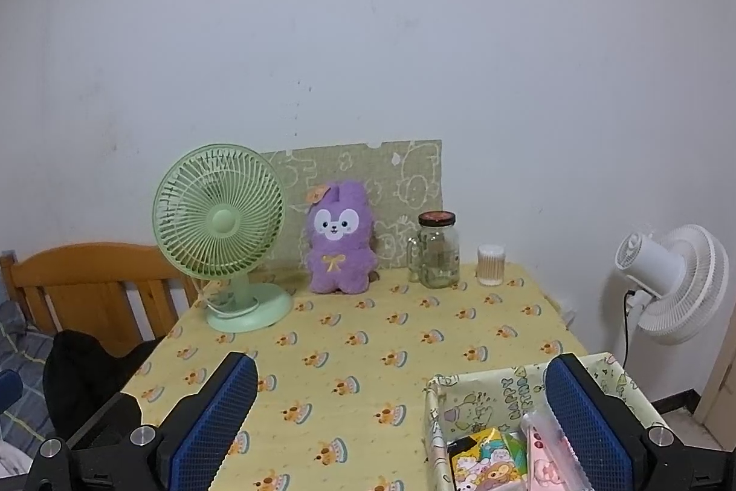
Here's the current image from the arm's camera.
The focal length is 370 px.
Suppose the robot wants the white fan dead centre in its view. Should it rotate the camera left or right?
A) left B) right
B

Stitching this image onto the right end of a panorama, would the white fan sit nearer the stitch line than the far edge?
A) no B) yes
A

